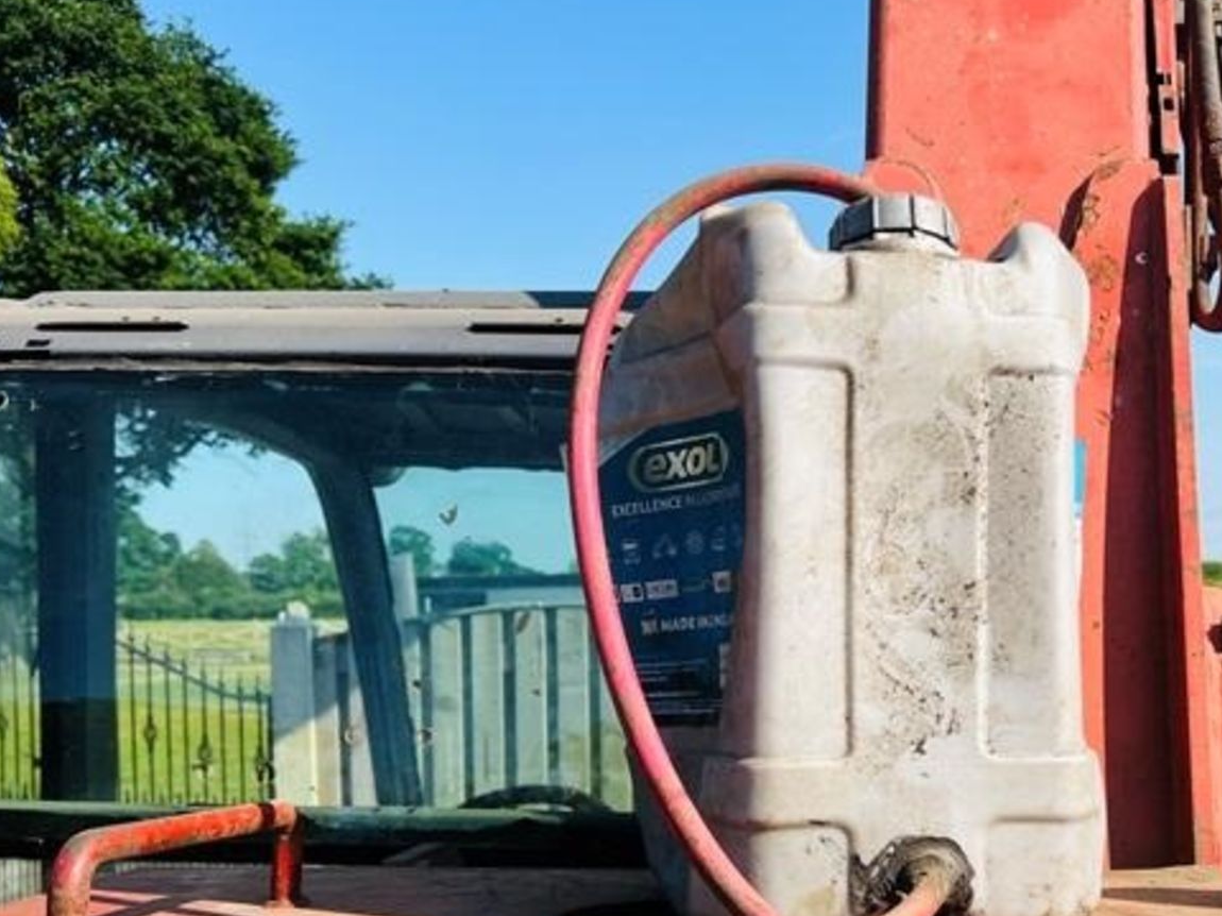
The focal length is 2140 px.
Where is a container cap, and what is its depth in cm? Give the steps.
Position in the image: (895, 220)
Edges: (831, 224), (953, 220)
Size in the image = √((953 − 831)² + (224 − 220)²) = 122 px
Real size ≈ 6.8 cm
Depth = focal length × real size ÷ size in the image = 2140 × 6.8 ÷ 122 = 119.3 cm
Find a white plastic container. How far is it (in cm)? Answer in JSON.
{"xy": [860, 559], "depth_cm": 117.5}
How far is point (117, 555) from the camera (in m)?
1.571
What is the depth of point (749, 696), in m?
1.175
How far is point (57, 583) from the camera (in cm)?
155.5
